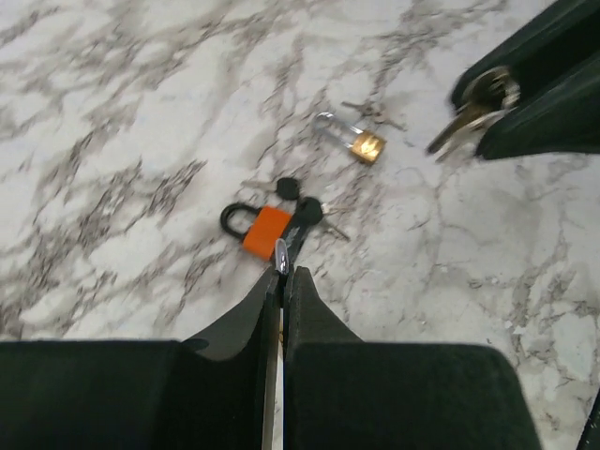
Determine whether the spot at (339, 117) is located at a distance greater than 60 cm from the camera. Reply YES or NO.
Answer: NO
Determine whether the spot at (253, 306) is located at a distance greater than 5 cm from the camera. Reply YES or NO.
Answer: YES
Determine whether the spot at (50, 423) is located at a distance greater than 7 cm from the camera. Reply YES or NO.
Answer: NO
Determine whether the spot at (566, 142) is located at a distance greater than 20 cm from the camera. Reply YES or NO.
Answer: NO
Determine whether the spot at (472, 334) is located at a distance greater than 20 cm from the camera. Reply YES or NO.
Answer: YES
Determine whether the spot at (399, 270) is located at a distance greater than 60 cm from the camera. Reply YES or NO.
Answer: NO
